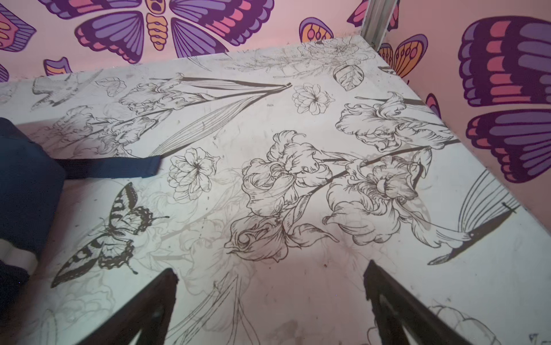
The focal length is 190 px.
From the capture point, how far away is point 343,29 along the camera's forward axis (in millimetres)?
396

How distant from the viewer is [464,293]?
13.8 centimetres

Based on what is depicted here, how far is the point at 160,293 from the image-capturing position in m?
0.082

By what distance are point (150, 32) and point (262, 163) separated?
33.3 cm

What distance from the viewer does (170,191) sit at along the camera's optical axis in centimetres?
19.5

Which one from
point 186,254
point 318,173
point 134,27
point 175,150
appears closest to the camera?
point 186,254

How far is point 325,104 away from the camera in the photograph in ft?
0.856

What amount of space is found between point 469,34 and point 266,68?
0.872 ft

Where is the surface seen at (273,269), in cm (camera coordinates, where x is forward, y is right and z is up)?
(15.1, 0.2, -7.4)

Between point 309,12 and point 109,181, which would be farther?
point 309,12

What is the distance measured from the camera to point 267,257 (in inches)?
6.18

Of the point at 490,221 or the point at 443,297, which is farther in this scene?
the point at 490,221

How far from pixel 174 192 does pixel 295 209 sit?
120 mm

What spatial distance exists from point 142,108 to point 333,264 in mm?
299

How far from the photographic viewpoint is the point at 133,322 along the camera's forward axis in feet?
0.218

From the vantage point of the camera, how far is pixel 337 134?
0.228 metres

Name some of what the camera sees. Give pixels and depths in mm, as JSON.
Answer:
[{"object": "strap", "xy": [110, 167], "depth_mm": 215}]

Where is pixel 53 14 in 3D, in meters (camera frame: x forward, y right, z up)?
(0.310, -0.346, 0.229)
